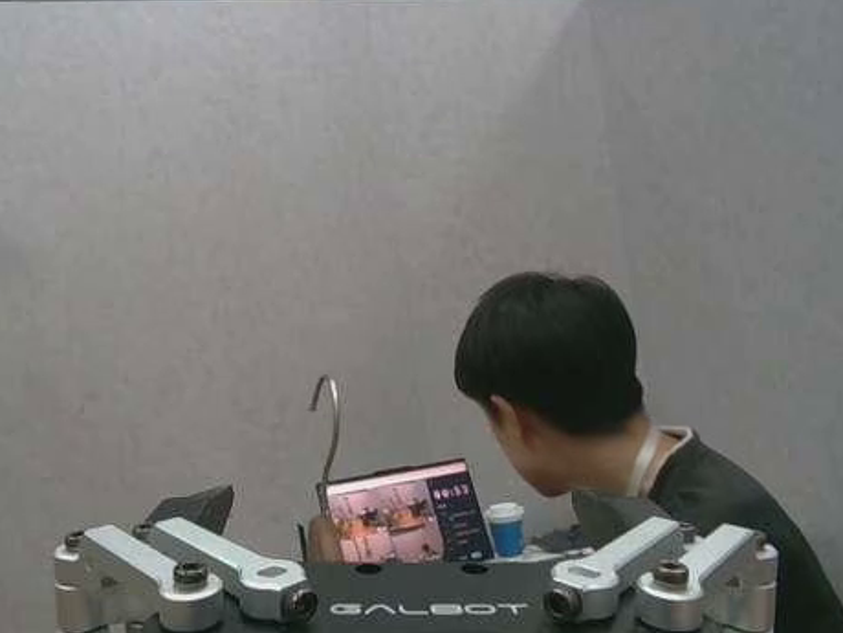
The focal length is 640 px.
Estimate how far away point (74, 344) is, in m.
1.291
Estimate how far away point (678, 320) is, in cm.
145.8
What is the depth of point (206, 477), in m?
1.311
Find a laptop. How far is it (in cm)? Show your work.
Pixel: (405, 516)
Edge pixels: (335, 530), (478, 507)
Size in the image = sqrt((478 - 335)**2 + (530 - 507)**2) = 145 px
True size ~ 29.2 cm
Distance = focal length * true size / size in the image = 640 * 29.2 / 145 = 128.9 cm
